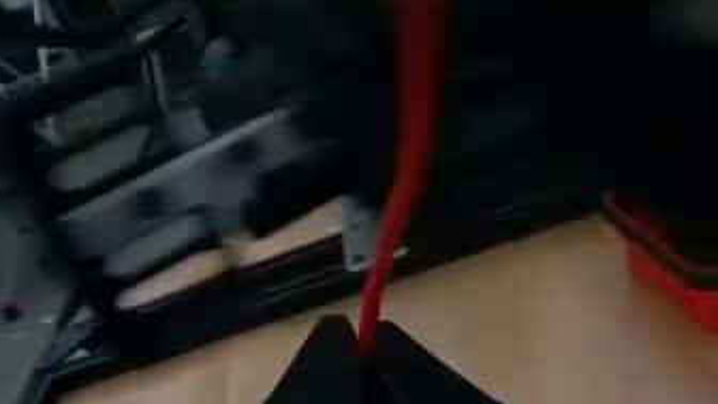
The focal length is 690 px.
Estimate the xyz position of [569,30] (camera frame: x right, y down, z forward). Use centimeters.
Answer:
(3.2, -2.6, 10.8)

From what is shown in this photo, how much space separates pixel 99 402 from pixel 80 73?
501mm

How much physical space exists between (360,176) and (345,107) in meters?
0.01

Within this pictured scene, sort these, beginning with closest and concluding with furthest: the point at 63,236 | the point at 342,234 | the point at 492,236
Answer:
the point at 63,236
the point at 492,236
the point at 342,234

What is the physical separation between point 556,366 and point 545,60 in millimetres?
346

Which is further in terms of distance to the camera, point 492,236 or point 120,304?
point 492,236

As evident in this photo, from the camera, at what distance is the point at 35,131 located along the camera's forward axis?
0.12 meters

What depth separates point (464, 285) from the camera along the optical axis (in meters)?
0.53

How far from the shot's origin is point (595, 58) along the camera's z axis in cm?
10.7

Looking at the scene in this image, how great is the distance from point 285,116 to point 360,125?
0.02 m

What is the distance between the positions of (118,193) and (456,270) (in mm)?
440

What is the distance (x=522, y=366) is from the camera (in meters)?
0.43

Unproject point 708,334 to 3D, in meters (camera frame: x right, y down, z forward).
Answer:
(0.200, 0.077, 0.407)

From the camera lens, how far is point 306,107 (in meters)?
0.14

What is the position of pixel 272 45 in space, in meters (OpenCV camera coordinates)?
(-0.017, -0.030, 0.135)

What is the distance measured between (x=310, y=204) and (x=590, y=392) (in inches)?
12.07

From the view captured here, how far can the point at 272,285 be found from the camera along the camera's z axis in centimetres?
59.6

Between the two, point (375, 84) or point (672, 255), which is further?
point (672, 255)

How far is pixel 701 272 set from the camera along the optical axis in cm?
38.1

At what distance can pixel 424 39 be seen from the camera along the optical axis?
0.13 meters

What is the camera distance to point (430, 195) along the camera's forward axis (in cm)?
13.9

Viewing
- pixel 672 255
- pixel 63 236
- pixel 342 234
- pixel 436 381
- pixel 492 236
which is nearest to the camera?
pixel 436 381

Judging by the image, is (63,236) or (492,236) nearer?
(63,236)
